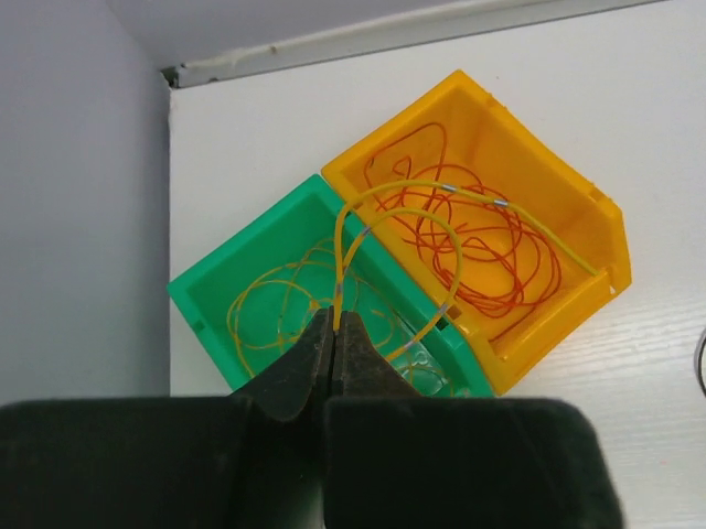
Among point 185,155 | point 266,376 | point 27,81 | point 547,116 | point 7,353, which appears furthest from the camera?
point 185,155

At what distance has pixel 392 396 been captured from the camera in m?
0.076

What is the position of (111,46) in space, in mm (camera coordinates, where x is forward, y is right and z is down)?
(354, -203, -186)

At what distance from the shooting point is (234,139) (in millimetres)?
384

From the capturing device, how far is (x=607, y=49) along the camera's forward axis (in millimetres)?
370

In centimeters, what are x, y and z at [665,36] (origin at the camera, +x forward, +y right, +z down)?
(36.7, 26.6, -20.1)

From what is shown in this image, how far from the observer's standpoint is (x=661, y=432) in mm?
281

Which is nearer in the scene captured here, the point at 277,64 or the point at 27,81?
the point at 27,81

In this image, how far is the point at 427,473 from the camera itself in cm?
3.0

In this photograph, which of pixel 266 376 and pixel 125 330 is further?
pixel 125 330

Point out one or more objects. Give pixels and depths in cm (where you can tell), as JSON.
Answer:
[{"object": "green bin", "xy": [204, 314], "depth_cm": 26.3}, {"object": "yellow cable", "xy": [441, 187]}, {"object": "orange bin", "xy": [601, 236], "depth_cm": 25.8}]

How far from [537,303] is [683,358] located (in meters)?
0.102

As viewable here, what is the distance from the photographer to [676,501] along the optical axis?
269 mm

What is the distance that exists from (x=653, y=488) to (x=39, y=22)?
0.495m

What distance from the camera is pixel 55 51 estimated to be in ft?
0.939

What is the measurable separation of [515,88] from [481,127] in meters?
0.115

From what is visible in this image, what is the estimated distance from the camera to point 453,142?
328 millimetres

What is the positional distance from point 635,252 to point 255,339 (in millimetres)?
286
